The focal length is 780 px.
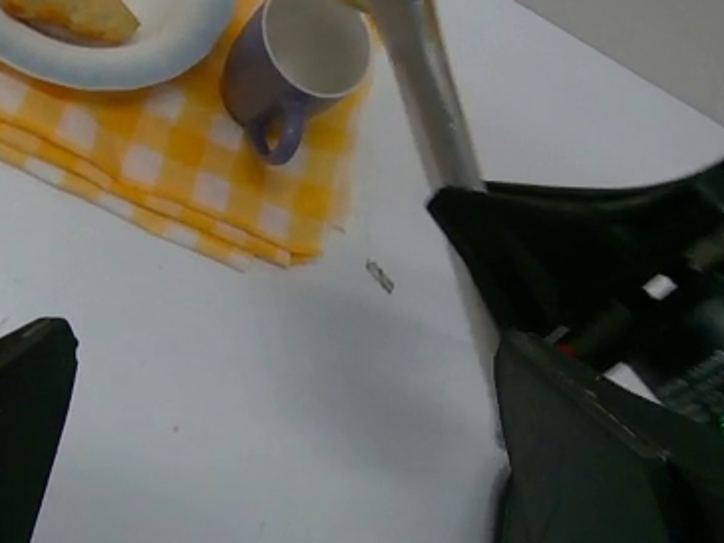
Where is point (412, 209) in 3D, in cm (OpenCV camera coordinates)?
(4.1, -5.1, 64.5)

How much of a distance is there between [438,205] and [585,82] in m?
0.51

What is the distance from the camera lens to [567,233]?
11.62 inches

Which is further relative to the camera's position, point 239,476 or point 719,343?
point 239,476

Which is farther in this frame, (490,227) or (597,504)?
(490,227)

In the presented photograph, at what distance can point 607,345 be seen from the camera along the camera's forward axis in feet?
0.93

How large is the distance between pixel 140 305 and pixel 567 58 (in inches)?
19.47

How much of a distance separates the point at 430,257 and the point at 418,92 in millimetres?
318

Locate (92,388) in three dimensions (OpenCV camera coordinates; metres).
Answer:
(-0.171, 0.074, 0.487)

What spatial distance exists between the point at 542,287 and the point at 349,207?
32.1 centimetres

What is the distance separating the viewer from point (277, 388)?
0.55m

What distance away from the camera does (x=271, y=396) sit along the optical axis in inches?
21.70

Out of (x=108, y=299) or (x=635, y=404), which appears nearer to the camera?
(x=635, y=404)

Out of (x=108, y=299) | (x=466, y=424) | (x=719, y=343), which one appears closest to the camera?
(x=719, y=343)

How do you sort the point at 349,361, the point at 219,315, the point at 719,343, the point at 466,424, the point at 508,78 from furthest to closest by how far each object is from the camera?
the point at 508,78
the point at 466,424
the point at 349,361
the point at 219,315
the point at 719,343

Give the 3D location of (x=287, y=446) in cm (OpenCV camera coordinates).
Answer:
(-5.3, 12.3, 55.1)

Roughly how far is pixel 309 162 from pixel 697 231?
363 millimetres

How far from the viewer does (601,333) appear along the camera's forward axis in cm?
28.4

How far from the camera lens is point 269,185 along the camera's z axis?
56.6cm

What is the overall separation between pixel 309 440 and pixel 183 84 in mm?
269

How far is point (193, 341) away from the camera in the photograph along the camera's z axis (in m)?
0.53

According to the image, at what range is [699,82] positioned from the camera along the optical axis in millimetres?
819

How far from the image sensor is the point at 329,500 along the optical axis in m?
0.56
